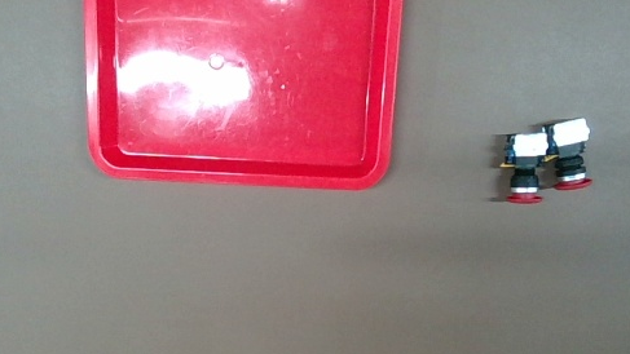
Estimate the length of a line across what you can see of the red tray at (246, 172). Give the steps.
True size ≈ 33.7 cm
Opposite edges: (85, 50), (398, 61)
Size in pixels = √((398 − 85)² + (61 − 50)²) = 313 px
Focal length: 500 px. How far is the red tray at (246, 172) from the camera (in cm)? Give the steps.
Depth = focal length × true size / size in pixels = 500 × 33.7 / 313 = 53.8 cm
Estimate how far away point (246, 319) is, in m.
0.626
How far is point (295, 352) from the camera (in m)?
0.634
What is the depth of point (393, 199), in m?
0.589
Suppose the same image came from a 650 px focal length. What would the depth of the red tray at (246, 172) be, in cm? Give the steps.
Depth = focal length × true size / size in pixels = 650 × 33.7 / 313 = 70.0 cm
